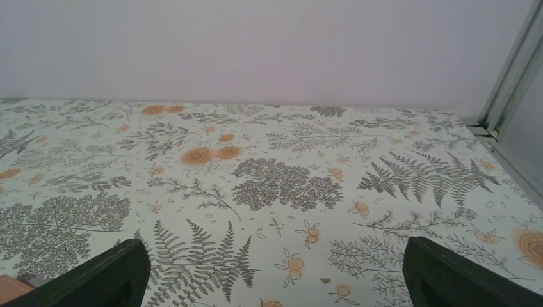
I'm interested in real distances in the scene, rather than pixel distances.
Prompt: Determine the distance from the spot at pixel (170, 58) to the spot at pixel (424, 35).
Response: The Euclidean distance from the spot at pixel (170, 58) to the spot at pixel (424, 35) measures 39.8 centimeters.

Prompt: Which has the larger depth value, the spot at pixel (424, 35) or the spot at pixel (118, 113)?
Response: Of the spot at pixel (424, 35) and the spot at pixel (118, 113), the one sitting further away is the spot at pixel (118, 113).

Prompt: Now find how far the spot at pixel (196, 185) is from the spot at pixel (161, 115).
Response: In the real scene, the spot at pixel (161, 115) and the spot at pixel (196, 185) are separated by 20.5 centimeters, point to point.

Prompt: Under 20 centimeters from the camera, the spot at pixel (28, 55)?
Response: No

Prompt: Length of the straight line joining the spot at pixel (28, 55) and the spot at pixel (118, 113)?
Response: Between the spot at pixel (28, 55) and the spot at pixel (118, 113), the distance is 20.4 centimeters.

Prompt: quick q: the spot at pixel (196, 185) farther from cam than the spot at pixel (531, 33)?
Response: No

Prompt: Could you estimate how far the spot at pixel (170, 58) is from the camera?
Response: The range from the camera to the spot at pixel (170, 58) is 46.0 centimeters.

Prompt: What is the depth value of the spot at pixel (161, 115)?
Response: Seen from the camera, the spot at pixel (161, 115) lies at a depth of 46.1 centimeters.

